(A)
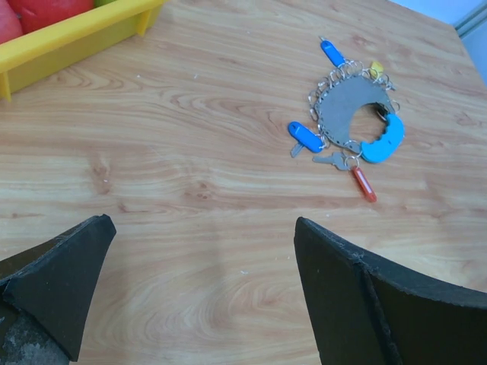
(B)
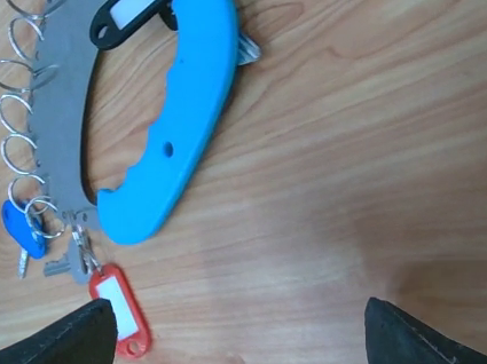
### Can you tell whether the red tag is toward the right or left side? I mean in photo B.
Left

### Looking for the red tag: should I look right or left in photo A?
Right

